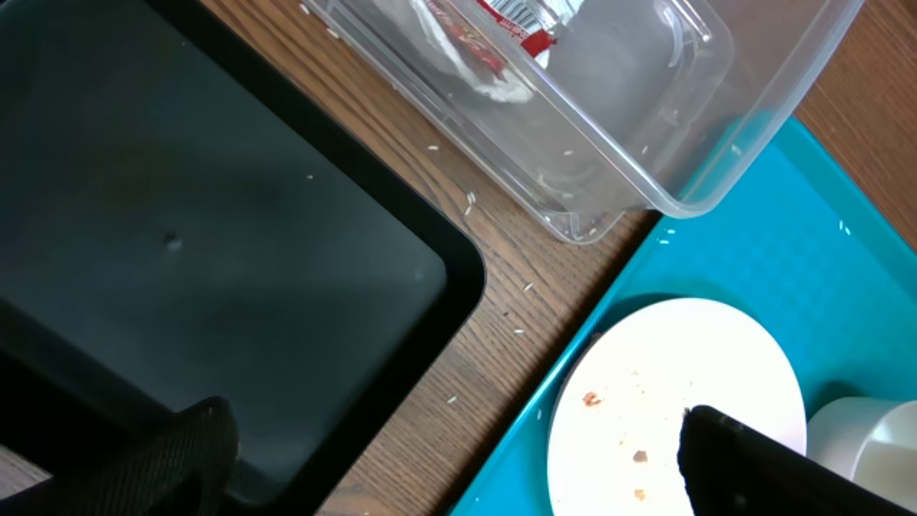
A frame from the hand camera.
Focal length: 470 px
Determine the axial distance between the fingertips and the black tray at (172, 215). [centimeters] 14.7
How far does the black tray at (172, 215) sit to either side of the jaws in centimeters? left 14.4
